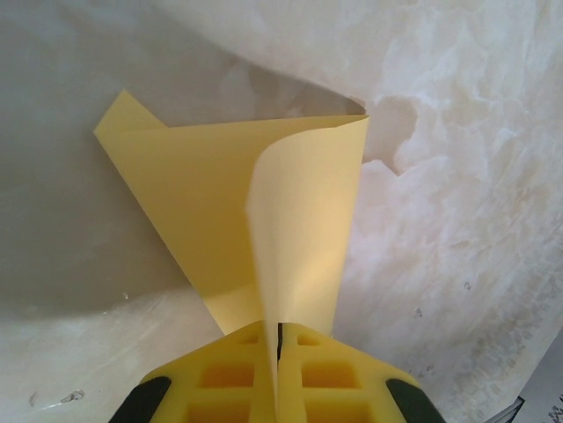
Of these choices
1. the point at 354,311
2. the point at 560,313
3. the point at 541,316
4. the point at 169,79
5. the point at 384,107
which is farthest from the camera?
the point at 560,313

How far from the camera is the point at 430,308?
214mm

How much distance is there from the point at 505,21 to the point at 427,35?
50 millimetres

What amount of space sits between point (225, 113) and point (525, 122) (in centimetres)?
17.7

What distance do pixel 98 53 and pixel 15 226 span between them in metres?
0.040

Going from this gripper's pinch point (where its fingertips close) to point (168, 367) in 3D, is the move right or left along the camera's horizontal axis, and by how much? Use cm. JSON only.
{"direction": "left", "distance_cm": 2.2}

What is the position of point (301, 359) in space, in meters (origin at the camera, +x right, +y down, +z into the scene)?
(0.005, 0.030, 0.071)

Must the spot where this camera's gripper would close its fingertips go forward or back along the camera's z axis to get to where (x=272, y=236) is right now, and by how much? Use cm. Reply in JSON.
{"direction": "forward", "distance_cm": 1.9}

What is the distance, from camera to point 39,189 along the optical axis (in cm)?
7.3

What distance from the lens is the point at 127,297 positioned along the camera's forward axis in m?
0.094

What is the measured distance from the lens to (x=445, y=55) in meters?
0.128

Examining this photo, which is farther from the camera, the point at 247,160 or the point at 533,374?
the point at 533,374

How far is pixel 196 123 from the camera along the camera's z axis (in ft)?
0.282

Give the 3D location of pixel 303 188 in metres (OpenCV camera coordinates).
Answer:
(0.009, -0.008, 0.111)

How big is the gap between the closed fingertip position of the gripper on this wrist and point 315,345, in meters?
0.019

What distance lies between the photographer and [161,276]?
0.321ft

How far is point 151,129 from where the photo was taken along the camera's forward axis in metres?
0.080

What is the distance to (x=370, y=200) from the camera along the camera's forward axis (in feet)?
0.449

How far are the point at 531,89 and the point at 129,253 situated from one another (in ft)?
0.666

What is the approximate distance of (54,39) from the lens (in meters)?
0.065

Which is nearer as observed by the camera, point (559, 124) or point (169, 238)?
point (169, 238)

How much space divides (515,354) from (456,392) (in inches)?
5.60

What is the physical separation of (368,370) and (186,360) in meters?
0.036

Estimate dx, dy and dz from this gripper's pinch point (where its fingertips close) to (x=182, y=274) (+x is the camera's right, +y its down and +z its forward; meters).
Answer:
(-0.028, -0.017, 0.008)

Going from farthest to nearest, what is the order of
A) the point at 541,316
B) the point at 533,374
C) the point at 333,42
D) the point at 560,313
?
the point at 533,374
the point at 560,313
the point at 541,316
the point at 333,42

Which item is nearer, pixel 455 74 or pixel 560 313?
pixel 455 74

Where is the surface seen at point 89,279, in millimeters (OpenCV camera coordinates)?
(-47, 16, 87)
